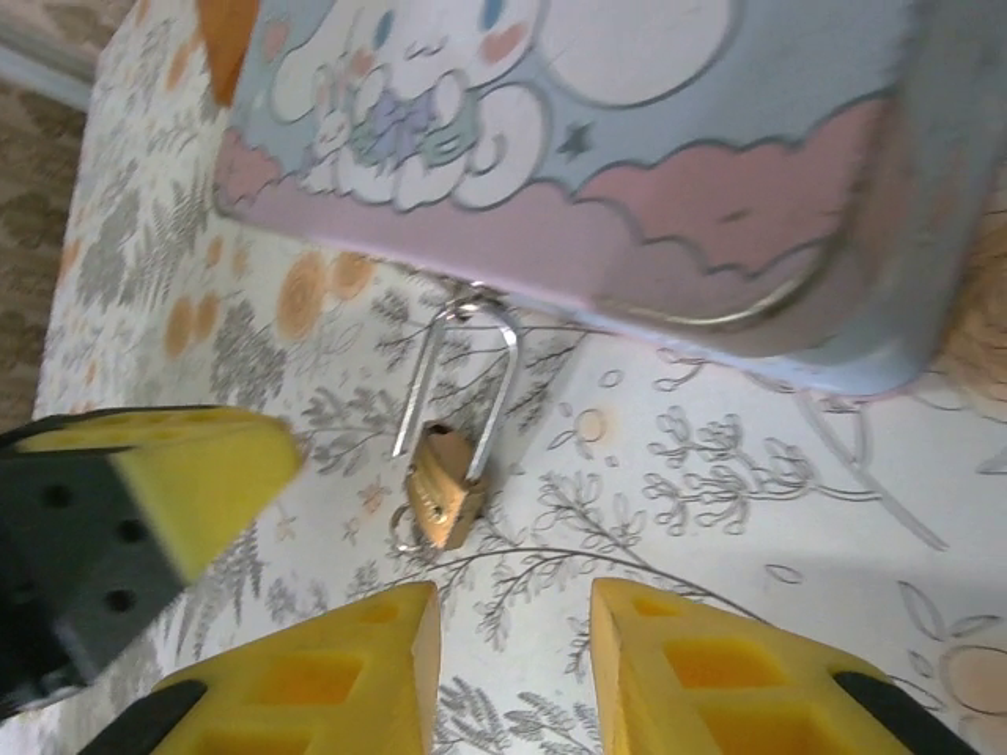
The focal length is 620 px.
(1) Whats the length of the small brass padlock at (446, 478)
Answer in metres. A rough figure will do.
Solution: 0.08
